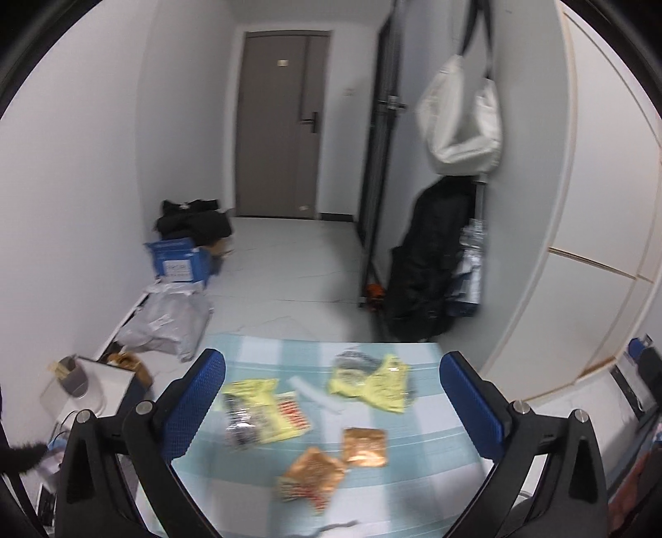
Can the camera see the grey plastic bag right now? Yes.
distance from camera to the blue box? 1168 mm.
Give an estimate of the distance between the grey door at column 281, row 124 and the point at column 328, row 135. 461 mm.
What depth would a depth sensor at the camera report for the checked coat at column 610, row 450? Checked coat not found.
